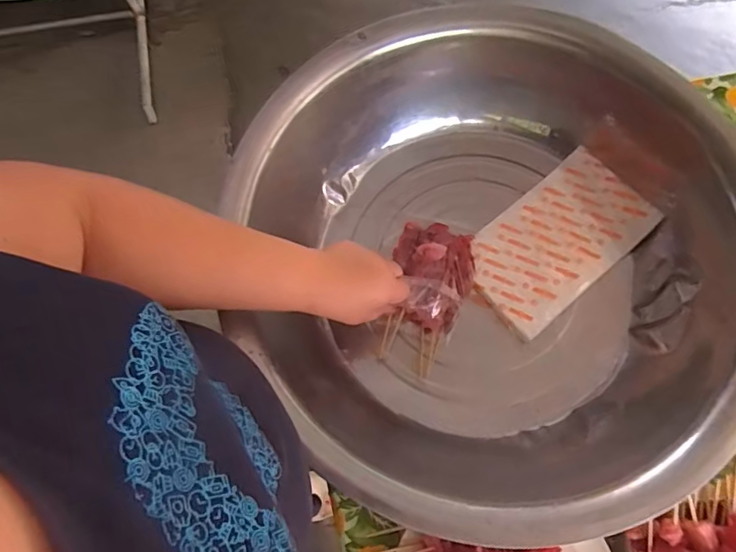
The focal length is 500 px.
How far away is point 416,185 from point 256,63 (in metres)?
1.288

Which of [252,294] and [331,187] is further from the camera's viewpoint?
[331,187]

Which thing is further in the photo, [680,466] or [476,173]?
[476,173]

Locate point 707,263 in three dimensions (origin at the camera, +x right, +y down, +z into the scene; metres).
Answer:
(0.410, -0.015, 0.583)

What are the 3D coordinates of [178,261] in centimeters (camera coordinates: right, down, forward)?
(-15.8, -1.3, 42.9)

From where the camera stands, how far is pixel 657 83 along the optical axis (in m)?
0.584

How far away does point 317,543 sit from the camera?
1222 mm

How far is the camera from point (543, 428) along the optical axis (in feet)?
1.968

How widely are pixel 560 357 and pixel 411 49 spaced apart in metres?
0.437

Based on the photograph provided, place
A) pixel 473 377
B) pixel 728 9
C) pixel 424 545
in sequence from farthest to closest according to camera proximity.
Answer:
1. pixel 728 9
2. pixel 473 377
3. pixel 424 545

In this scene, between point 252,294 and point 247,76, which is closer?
point 252,294

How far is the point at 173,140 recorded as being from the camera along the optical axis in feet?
5.154

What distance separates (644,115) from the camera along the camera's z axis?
61.1 centimetres

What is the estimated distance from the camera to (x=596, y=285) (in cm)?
65.1

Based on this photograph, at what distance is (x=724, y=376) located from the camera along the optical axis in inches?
19.48

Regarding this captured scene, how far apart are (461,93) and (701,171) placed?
0.318 meters

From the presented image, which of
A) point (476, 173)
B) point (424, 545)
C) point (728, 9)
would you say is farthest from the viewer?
point (728, 9)

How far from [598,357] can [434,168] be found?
0.338 metres

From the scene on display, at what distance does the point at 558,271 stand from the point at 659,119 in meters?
0.226

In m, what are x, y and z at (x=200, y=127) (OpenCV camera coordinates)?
(-0.513, -0.459, 1.562)

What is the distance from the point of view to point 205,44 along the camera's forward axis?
5.443ft

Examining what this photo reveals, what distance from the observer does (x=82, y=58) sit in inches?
62.25

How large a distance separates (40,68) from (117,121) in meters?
0.308
